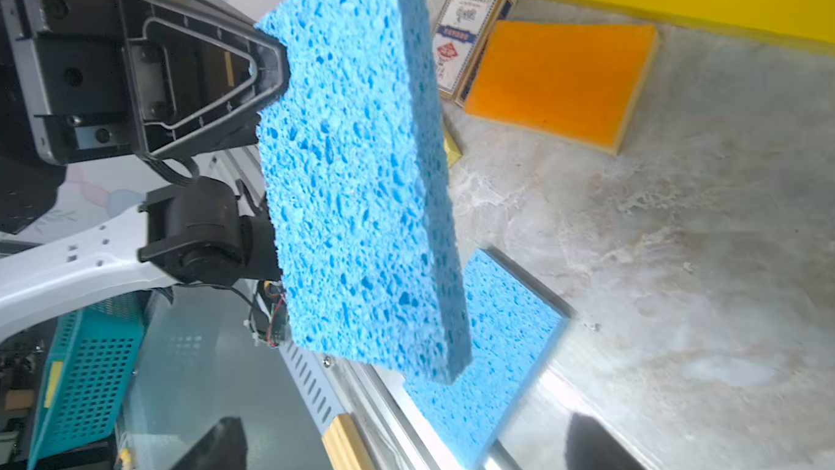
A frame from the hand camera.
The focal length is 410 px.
If things can only be pushed leftward in the camera's view, which of the yellow sponge at (560, 77) or the blue sponge at (352, 136) should be pushed to widen the gap between them?
the blue sponge
To close the sideways distance to the yellow sponge at (560, 77), should the arm shift left or right as seen by the wrist camera?
right
If a sensor reports each object's distance from the lens in meters, which reading would be higher, the blue sponge at (352, 136) or the yellow sponge at (560, 77)?
the yellow sponge
